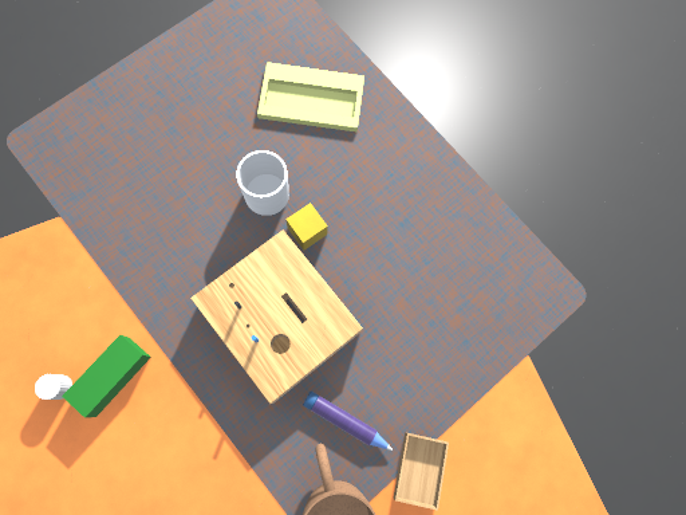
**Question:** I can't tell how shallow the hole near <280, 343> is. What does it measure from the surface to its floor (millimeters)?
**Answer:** 28 millimetres

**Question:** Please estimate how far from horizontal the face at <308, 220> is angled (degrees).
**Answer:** 0°

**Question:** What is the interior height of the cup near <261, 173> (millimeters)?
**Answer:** 56 millimetres

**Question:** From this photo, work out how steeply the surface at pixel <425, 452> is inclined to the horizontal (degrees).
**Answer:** 0°

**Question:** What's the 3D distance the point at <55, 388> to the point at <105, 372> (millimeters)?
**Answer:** 51 millimetres

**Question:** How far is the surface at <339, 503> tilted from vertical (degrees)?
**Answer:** 90°

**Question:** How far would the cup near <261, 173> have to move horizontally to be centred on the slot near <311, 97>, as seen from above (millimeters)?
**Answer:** 132 millimetres

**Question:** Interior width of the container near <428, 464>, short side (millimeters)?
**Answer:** 40 millimetres

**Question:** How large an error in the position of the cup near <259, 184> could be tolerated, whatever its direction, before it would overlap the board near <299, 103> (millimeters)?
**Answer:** 70 millimetres

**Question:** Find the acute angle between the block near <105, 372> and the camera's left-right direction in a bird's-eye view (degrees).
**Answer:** 50°

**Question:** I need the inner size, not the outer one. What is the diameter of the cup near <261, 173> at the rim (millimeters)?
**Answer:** 48 millimetres

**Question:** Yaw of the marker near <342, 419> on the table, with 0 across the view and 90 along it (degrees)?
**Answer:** 30°

